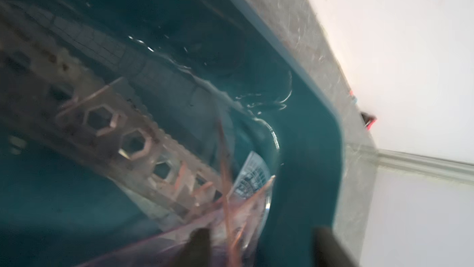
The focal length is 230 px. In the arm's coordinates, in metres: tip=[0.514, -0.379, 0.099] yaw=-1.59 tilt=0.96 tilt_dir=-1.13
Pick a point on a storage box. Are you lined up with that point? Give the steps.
Storage box: pixel (310, 164)
Where the gripper would land, going straight down: (175, 196)
Offset right in the image ≈ 0.109 m
Offset up in the image ≈ -0.002 m
Image right, in the arm's axes = (cos(yaw), sin(yaw)) = (cos(-1.59), sin(-1.59)) = (-0.019, -1.000)
Image up, in the arm's axes = (-sin(yaw), cos(yaw)) = (1.000, -0.019)
Move = offset right × image right + offset up × image up = 0.109 × (-0.019, -1.000) + (-0.002) × (1.000, -0.019) = (-0.004, -0.109) m
Goal = tip + move = (0.514, -0.379) + (-0.004, -0.109) = (0.510, -0.488) m
Distance to move = √((-0.004)² + (-0.109)²) = 0.109 m
Lined up (within 0.02 m)? 0.109 ≥ 0.02, so no
